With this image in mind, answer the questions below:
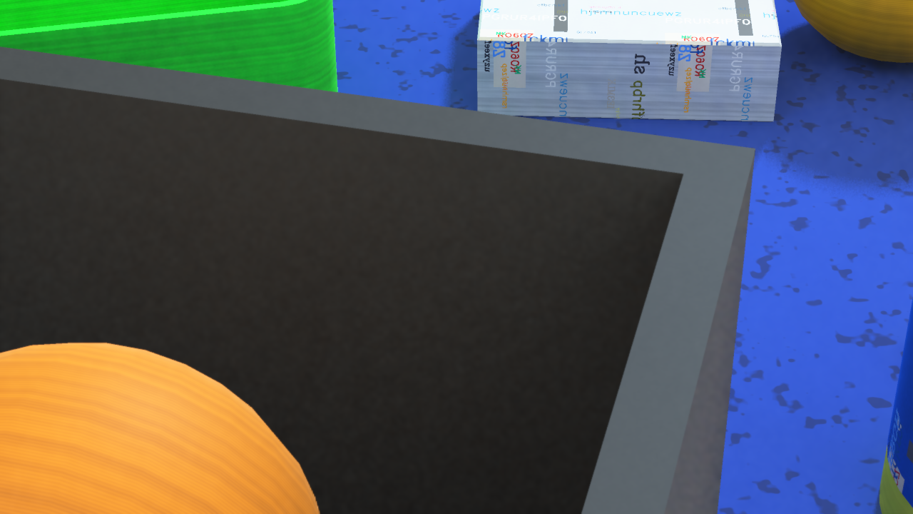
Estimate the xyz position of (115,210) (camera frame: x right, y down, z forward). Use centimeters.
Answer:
(-7.1, -1.0, 38.2)

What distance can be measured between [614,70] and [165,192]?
224mm

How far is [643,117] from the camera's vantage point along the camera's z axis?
1.890 ft

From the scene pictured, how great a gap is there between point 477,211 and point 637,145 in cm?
3.4

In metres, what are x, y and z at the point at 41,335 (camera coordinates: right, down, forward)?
(-0.093, 0.018, 0.410)

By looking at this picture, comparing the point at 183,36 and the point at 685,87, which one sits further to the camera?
the point at 685,87

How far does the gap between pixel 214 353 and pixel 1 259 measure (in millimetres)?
51

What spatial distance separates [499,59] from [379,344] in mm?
201

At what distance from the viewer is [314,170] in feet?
1.187

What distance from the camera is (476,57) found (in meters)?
0.609

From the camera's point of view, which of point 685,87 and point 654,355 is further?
point 685,87

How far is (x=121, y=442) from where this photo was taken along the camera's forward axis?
275 millimetres

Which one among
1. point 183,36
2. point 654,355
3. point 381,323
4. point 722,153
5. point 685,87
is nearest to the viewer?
point 654,355

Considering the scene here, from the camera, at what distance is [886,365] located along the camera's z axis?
480 mm

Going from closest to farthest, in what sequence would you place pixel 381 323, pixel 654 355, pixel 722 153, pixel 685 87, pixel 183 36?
1. pixel 654 355
2. pixel 722 153
3. pixel 381 323
4. pixel 183 36
5. pixel 685 87

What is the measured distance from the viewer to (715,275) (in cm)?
31.5

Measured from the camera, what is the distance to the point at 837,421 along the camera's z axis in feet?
1.518

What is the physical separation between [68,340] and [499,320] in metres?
0.102

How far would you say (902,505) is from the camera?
42.1cm

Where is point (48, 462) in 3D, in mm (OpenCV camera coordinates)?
(-60, 30, 271)

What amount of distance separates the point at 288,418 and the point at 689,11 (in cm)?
23.2

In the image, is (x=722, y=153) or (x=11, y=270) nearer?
(x=722, y=153)

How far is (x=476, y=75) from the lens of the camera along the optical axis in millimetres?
600
